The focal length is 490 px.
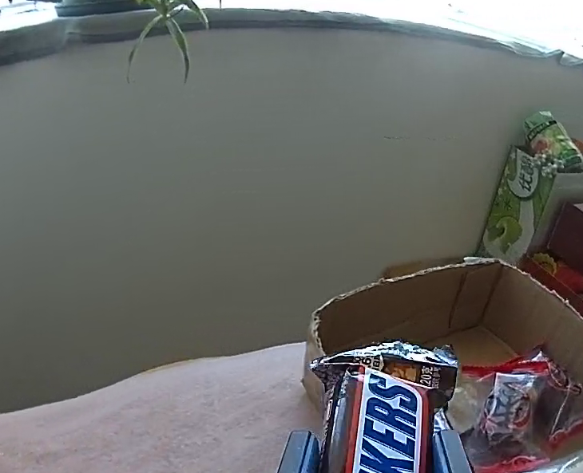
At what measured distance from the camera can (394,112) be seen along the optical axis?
719mm

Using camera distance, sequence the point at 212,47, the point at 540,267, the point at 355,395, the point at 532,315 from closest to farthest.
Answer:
the point at 355,395, the point at 532,315, the point at 212,47, the point at 540,267

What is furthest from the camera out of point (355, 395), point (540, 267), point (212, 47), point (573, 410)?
point (540, 267)

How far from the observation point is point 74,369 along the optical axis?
2.366 ft

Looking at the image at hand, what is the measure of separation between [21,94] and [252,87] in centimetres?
29.4

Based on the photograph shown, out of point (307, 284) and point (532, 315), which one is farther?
point (307, 284)

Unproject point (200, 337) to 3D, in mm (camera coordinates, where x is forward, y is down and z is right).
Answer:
(793, 163, -153)

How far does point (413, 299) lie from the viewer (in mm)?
315

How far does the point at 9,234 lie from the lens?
580mm

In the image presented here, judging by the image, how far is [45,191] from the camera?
575 millimetres

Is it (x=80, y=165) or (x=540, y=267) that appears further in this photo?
(x=540, y=267)

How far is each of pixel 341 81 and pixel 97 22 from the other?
338mm

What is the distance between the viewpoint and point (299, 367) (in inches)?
12.45

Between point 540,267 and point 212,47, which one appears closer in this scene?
point 212,47

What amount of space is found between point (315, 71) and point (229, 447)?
51.8cm

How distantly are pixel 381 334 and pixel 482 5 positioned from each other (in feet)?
5.247

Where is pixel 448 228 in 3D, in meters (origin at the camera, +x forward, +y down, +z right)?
(0.890, -0.019, 0.292)

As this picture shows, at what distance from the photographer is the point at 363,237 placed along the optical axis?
0.823m

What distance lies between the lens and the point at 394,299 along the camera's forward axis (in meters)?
0.306

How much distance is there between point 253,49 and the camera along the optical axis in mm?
597

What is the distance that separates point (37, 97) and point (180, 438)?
454 millimetres

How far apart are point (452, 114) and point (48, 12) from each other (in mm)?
622

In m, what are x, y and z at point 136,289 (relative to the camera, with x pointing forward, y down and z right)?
(0.701, 0.071, -0.230)
